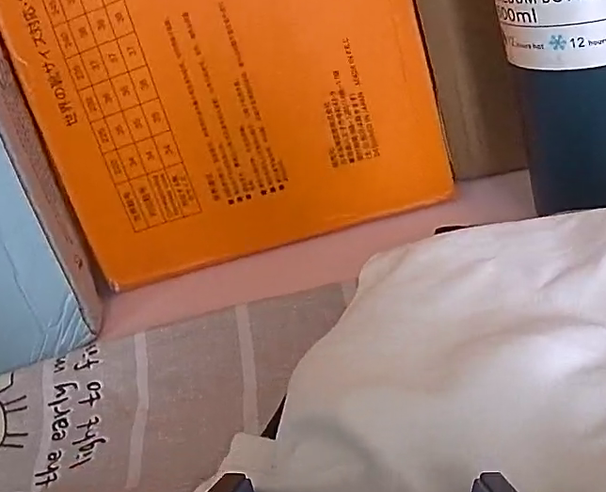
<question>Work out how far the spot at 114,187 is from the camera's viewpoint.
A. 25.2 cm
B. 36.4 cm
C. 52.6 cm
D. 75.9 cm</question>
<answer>B</answer>
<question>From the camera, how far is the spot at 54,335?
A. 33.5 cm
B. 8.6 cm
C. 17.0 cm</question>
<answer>A</answer>
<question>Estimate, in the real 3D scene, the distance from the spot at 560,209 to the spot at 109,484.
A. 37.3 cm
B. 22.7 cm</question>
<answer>B</answer>
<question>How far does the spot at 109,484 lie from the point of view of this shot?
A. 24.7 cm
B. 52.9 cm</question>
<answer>A</answer>
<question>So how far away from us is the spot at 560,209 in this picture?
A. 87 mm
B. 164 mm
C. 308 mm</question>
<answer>C</answer>
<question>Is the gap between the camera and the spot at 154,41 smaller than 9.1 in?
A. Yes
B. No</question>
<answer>B</answer>
